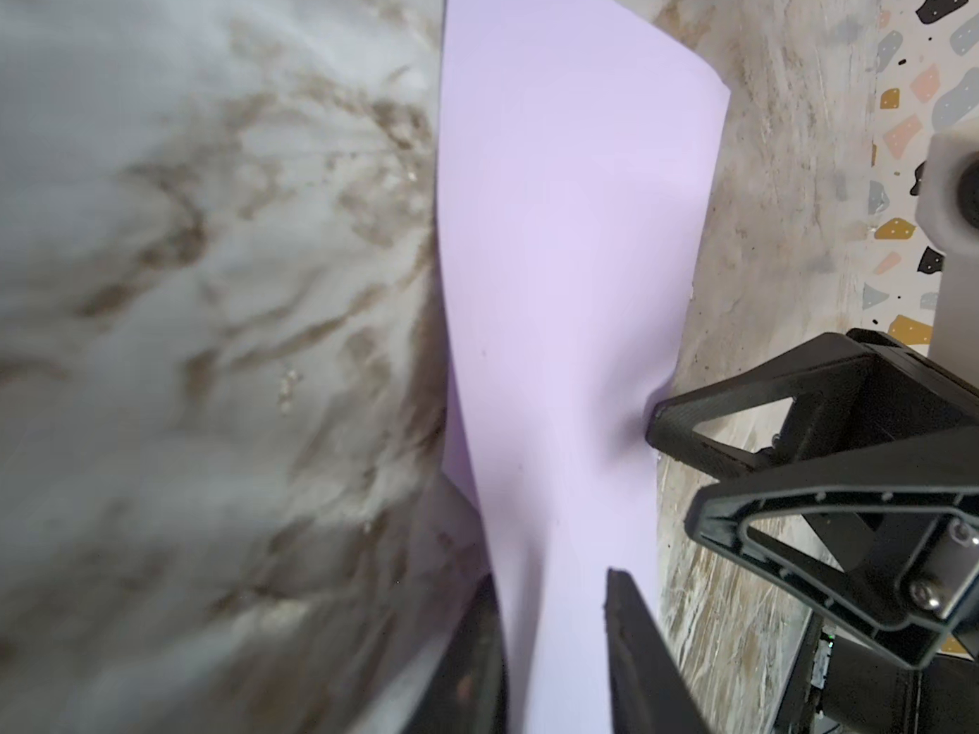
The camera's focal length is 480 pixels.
1. The paper seen at 580,124, left or right of the fingertips, and how much (centimeters)? Format: JSON Use signs: + is left.
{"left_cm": -0.7}
2. How far does the arm still need to advance before the fingertips are even with the paper seen at 580,124 (centimeters)? Format: JSON
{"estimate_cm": 6.9}
